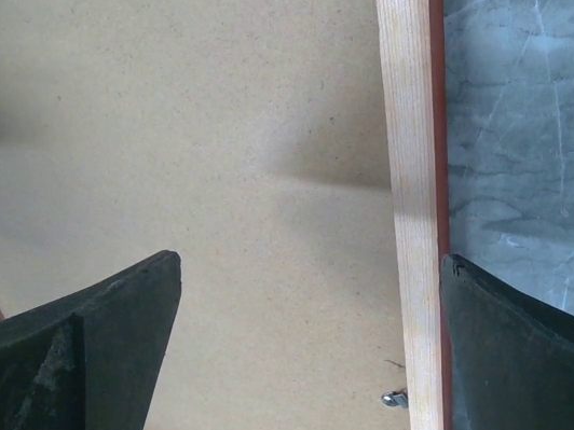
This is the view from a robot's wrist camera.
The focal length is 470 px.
Which is farther from the spot the photo was taken from, the surface at (64, 109) or the surface at (560, 163)?
A. the surface at (560, 163)
B. the surface at (64, 109)
Answer: B.
Where along the depth axis is the surface at (390, 287), counting from the camera?
A. 0.040 m
B. 0.087 m
C. 0.187 m
D. 0.019 m
Answer: C.
What's the depth of the surface at (3, 163) in this frame?
A. 0.274 m
B. 0.162 m
Answer: A.
How far away does the surface at (185, 410) sit from the point where this was shot?
A. 0.167 m
B. 0.089 m
C. 0.048 m
D. 0.313 m
Answer: D.
So how far away from us is the surface at (84, 247) in this picture?
A. 0.194 m
B. 0.277 m
Answer: B.
